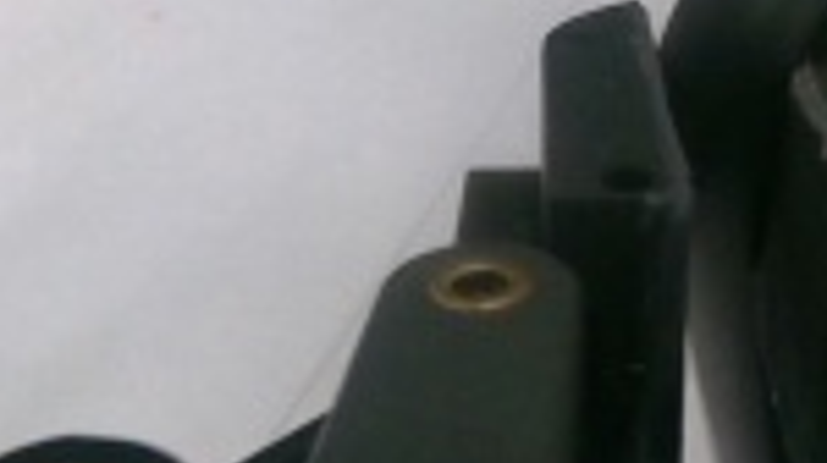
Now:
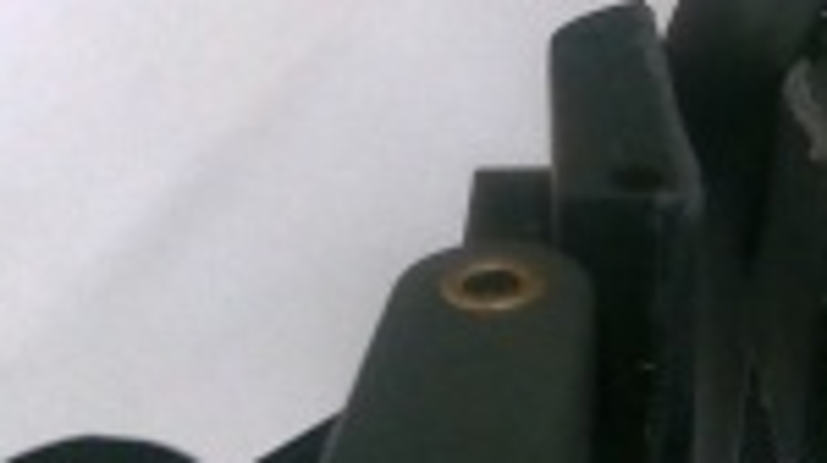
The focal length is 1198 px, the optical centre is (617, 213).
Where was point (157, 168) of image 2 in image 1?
out of view
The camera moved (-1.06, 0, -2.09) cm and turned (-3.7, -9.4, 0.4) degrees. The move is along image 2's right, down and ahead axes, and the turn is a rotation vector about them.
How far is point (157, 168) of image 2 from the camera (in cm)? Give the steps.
In image 1: out of view, so can't triangulate
Estimated depth ~ 34.7 cm
